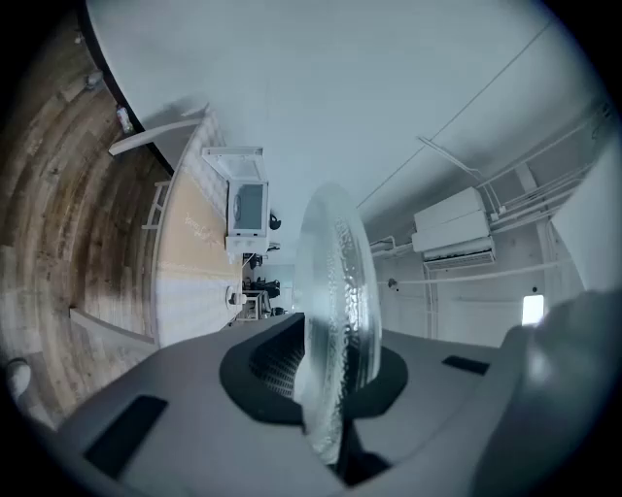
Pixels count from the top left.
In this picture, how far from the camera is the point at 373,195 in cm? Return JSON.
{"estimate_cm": 164.5}
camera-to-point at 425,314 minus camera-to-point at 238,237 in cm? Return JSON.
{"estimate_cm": 120.0}
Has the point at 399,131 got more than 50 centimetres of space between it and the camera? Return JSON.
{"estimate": true}
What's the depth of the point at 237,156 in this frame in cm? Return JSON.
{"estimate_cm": 46.3}
